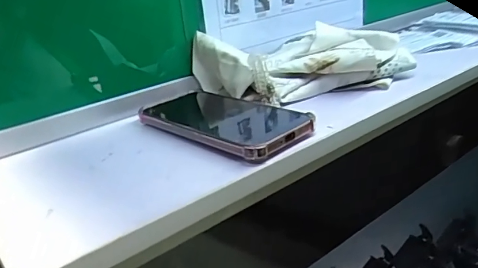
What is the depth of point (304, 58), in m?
0.46
